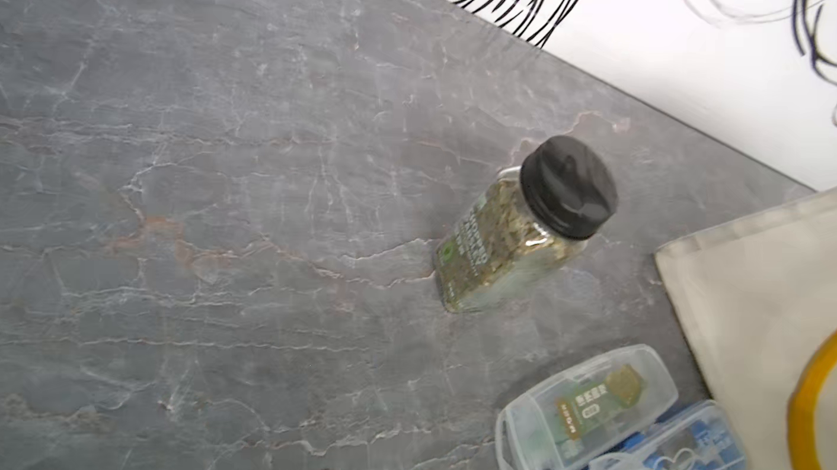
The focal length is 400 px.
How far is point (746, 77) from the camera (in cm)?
46.5
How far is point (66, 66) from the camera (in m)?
0.21
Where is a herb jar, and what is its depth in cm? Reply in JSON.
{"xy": [549, 202], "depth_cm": 15.8}
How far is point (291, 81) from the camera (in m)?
0.26
